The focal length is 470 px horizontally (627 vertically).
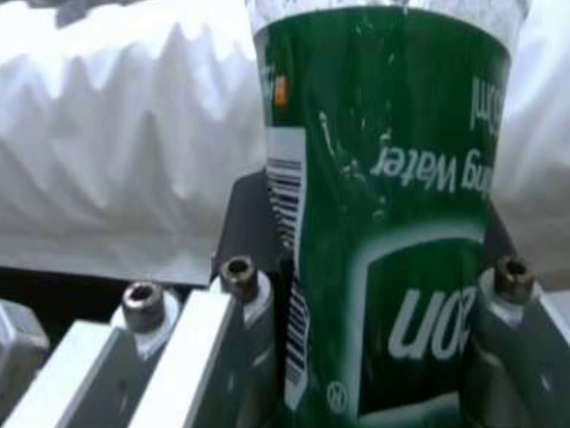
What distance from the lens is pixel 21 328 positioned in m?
0.288

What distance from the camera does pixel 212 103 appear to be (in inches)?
13.76

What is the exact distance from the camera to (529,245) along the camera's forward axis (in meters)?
0.294

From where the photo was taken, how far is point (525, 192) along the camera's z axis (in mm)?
278

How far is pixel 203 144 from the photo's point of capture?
0.357 meters

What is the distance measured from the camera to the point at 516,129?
0.913 feet

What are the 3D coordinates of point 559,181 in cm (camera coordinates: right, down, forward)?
(16.5, -1.5, 27.2)

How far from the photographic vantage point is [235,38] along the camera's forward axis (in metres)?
0.354

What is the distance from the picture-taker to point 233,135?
34.8cm

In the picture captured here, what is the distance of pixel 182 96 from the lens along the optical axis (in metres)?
0.358
